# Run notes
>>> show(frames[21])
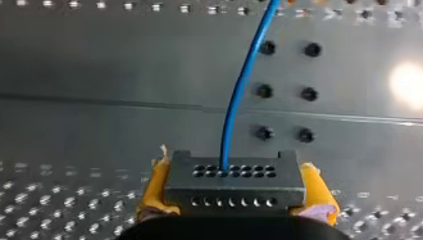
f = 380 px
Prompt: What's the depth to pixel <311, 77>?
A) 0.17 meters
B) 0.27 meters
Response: B

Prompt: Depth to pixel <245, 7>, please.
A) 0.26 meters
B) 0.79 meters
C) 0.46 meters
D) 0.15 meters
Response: A

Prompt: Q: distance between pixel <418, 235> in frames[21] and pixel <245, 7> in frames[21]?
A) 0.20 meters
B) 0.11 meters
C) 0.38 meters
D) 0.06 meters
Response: A

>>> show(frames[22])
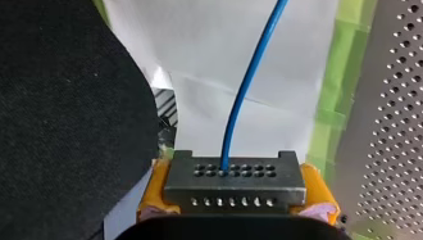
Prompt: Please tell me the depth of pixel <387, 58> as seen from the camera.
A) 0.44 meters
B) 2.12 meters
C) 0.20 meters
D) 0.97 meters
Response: A

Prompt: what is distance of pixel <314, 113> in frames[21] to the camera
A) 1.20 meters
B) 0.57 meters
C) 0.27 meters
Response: C

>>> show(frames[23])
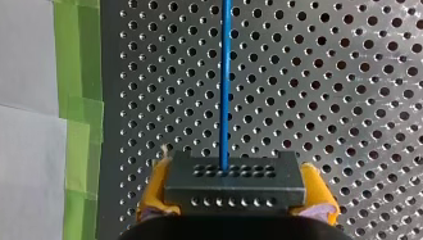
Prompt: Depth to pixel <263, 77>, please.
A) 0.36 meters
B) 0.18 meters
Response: A

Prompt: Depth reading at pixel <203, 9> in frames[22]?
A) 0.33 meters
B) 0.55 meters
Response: B

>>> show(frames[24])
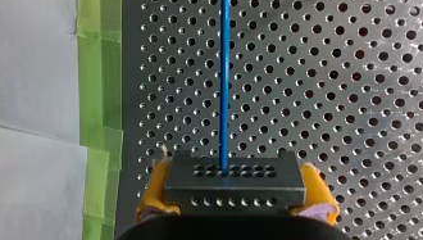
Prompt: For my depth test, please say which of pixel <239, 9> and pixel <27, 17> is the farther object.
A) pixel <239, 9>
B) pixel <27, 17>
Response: B

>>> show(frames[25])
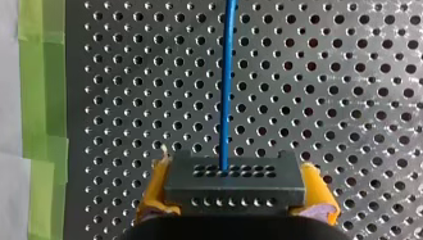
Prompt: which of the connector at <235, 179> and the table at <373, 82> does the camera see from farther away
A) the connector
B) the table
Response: B

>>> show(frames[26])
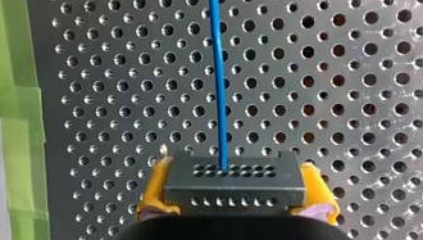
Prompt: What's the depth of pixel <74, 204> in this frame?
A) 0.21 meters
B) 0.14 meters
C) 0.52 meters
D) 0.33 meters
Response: D

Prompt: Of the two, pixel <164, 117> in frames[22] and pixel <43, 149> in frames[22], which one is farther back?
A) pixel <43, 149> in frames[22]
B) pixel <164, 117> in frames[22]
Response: B

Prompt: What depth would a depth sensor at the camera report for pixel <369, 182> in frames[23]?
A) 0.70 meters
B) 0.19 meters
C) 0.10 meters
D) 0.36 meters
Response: D

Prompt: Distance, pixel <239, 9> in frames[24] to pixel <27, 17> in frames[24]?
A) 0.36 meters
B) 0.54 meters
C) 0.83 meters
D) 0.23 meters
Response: D

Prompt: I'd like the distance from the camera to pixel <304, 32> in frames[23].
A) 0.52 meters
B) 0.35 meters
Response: B

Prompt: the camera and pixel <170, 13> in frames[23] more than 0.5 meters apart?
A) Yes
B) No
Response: B

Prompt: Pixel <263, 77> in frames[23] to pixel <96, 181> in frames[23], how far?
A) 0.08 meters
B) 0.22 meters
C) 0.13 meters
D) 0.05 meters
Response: B

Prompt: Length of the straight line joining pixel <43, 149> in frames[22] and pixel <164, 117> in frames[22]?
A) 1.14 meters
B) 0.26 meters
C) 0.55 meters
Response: B

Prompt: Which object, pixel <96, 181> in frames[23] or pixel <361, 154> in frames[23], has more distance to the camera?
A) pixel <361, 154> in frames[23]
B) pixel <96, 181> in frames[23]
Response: B

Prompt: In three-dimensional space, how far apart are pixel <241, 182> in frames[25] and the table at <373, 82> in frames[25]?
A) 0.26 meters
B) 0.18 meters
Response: A

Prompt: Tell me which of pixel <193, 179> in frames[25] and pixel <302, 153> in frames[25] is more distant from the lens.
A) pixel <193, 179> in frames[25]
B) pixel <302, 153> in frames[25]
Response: B

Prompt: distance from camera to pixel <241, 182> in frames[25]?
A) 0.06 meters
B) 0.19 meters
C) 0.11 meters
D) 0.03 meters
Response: C

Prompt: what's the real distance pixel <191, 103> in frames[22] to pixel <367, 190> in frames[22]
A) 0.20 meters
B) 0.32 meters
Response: B

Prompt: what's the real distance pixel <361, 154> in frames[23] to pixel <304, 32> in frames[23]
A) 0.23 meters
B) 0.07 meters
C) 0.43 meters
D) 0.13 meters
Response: D

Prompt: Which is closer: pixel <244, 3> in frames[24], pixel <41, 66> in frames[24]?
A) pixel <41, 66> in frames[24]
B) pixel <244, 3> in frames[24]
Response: B

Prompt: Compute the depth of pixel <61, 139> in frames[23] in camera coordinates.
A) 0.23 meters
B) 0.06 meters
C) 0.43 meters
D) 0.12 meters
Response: C

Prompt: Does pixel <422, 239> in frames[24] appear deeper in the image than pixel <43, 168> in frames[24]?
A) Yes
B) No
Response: B

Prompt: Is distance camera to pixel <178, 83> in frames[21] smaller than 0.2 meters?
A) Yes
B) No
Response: B

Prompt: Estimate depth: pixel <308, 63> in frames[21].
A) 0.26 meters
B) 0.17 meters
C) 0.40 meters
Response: A

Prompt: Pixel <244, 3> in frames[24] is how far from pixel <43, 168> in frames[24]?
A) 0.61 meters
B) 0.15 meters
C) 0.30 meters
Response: C

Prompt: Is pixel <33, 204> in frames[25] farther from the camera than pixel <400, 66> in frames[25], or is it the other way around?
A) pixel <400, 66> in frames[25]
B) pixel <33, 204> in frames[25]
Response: B

